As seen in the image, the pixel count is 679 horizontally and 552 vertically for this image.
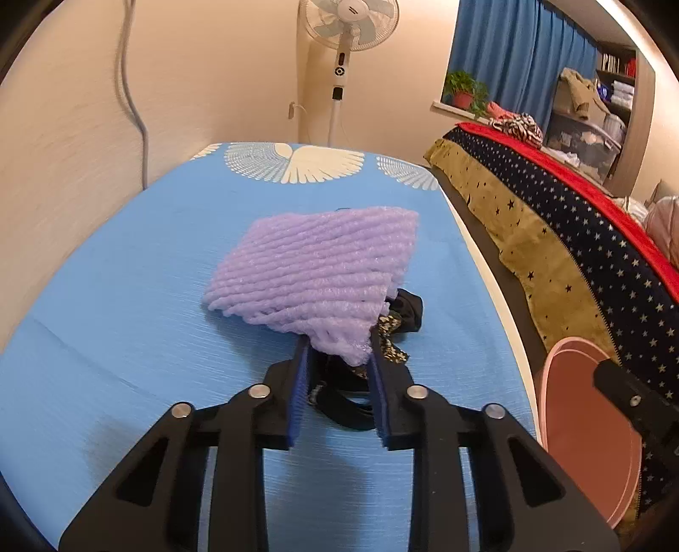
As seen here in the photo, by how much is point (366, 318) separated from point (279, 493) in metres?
0.101

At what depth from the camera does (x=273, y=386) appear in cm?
8.1

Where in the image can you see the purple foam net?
(312, 272)

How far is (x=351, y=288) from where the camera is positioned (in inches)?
4.41

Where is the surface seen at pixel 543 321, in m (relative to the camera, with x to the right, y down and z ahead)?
(0.370, 0.079, 0.366)

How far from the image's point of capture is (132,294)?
17.0 centimetres

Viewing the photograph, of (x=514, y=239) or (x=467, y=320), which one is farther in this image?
(x=514, y=239)

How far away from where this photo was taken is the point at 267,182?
0.357 metres

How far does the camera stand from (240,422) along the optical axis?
60 mm

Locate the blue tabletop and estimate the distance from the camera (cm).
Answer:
(127,319), 15.3 cm

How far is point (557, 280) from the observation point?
34.6 cm

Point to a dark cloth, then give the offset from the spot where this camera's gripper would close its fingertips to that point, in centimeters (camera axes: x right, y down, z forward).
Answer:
(403, 314), offset (4.3, -1.0, 4.0)

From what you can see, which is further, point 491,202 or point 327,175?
point 491,202

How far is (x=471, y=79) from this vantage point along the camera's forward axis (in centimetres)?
119.1

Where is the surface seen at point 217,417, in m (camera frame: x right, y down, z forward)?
(-0.037, 0.042, 0.064)

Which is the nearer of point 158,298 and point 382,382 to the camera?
point 382,382

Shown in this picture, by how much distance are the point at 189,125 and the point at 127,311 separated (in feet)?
1.290

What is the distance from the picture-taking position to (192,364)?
5.64 inches

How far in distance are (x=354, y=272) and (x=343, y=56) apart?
1295 mm

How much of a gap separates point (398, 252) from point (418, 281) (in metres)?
0.120
